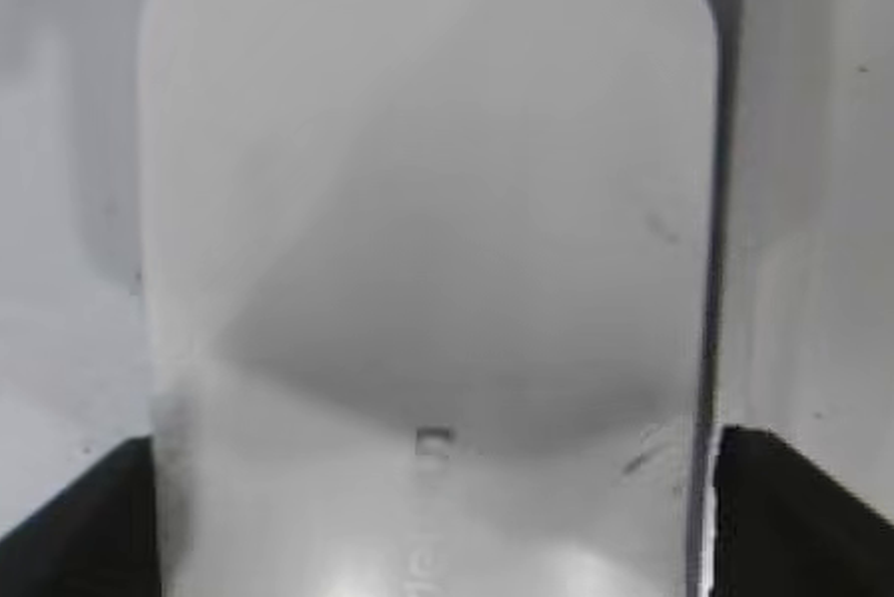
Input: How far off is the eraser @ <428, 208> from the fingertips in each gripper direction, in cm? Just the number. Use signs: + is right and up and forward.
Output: [-0.2, +3.8, -0.1]
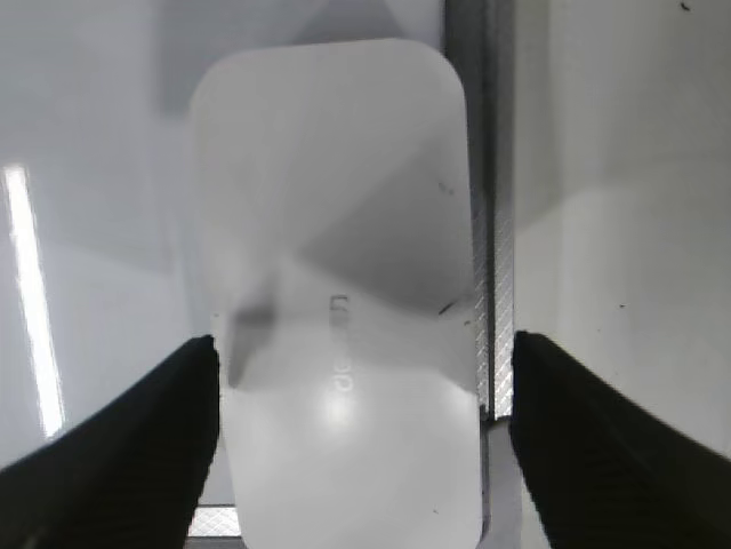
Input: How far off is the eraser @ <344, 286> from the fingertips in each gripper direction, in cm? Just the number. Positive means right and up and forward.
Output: [-0.4, +1.5, +1.0]
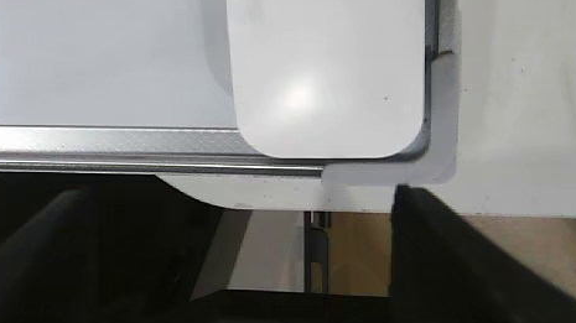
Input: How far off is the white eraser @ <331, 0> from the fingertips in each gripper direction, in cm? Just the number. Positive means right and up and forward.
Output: [+2.9, +2.5, +8.0]
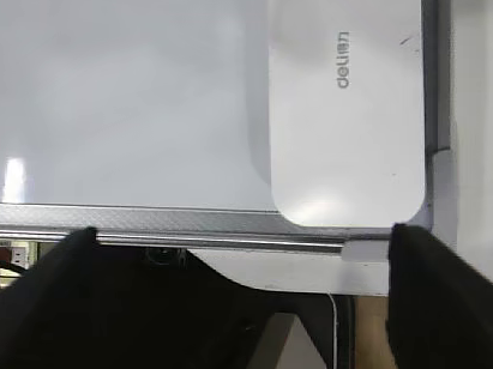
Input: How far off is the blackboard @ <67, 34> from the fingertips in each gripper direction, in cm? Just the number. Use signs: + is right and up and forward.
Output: [-8.4, +0.1, +19.3]
